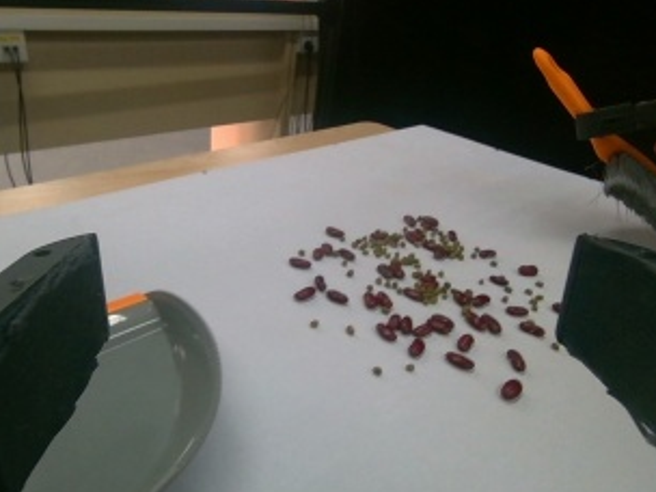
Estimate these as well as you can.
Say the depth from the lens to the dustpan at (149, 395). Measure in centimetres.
about 22.5 centimetres

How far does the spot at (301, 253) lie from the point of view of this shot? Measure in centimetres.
about 36.3 centimetres

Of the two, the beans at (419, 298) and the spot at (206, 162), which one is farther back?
the spot at (206, 162)

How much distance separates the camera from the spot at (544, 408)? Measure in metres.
about 0.258 metres

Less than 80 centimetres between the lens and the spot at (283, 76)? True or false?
false

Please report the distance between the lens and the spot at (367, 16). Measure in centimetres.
about 139.2 centimetres

